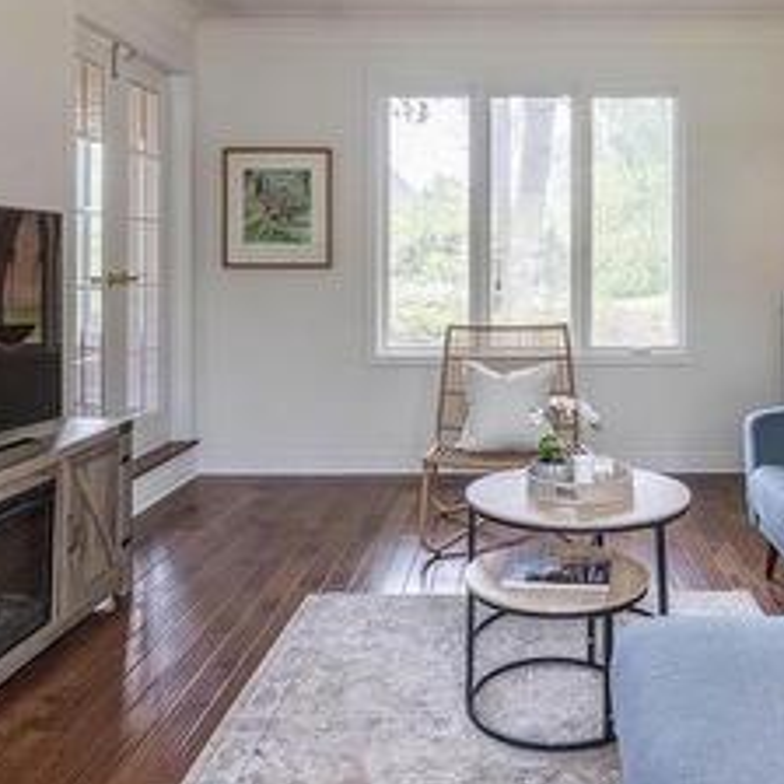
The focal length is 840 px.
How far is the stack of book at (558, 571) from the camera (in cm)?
212.3
